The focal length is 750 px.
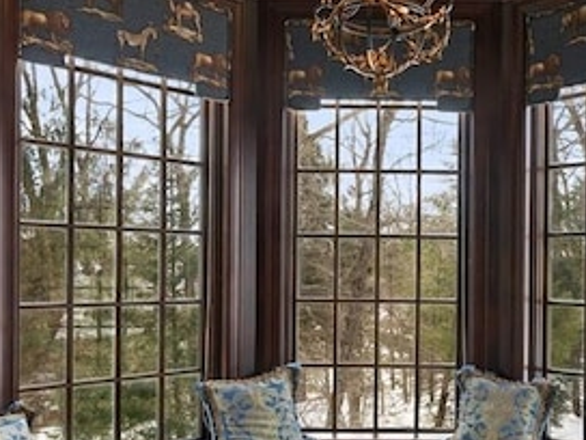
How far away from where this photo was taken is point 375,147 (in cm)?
394

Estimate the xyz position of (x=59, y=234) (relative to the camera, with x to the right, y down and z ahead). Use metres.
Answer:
(-0.99, 0.07, 3.39)

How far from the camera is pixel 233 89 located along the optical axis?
384 cm

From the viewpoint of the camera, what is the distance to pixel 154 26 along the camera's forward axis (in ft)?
11.8

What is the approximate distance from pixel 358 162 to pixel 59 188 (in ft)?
4.78

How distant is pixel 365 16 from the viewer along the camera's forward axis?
3887 mm

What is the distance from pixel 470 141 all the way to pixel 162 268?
1.66m

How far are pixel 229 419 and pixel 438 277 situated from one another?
127 cm

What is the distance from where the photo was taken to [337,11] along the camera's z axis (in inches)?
91.6

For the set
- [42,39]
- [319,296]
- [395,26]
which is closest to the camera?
[395,26]

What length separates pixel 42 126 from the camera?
11.0 ft

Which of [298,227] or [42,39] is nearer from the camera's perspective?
[42,39]

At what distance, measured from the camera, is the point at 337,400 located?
153 inches

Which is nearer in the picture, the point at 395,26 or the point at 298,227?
the point at 395,26

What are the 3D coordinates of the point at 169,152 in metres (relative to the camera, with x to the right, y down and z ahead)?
(-0.57, -0.32, 3.72)

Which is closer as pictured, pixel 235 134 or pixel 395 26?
pixel 395 26

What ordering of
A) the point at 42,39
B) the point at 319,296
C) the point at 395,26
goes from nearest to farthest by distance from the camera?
the point at 395,26, the point at 42,39, the point at 319,296

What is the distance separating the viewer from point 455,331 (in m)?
3.79

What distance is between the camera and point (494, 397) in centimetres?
345

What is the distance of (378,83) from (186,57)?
1.44 meters

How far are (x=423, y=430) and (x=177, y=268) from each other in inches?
58.7

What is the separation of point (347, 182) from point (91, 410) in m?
1.66

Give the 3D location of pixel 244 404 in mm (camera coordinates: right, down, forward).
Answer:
(-220, 877, 3564)
